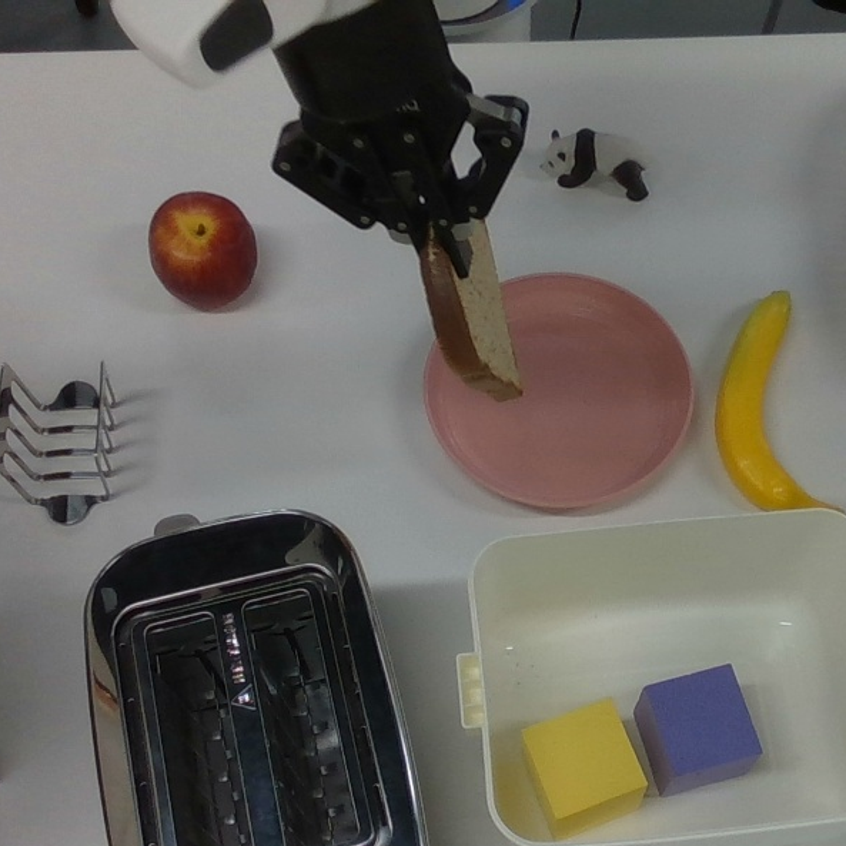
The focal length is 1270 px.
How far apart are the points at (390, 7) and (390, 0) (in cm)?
0.5
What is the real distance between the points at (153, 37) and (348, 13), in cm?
8.7
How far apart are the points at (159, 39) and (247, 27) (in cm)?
3.5
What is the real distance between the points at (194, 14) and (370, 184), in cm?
14.6
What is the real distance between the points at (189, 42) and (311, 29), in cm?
6.5
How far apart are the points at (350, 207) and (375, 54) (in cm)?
11.6
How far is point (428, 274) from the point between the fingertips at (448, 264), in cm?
1.4
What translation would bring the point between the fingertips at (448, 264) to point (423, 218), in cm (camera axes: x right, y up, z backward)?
-1.2, 2.0, 2.3
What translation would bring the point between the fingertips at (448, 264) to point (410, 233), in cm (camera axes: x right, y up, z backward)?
-1.8, 1.0, 3.2
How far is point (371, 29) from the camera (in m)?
0.534
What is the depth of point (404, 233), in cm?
66.7
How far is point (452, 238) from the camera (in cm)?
66.5
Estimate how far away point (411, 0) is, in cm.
54.2
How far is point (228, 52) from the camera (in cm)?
50.6
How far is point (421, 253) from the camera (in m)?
0.672
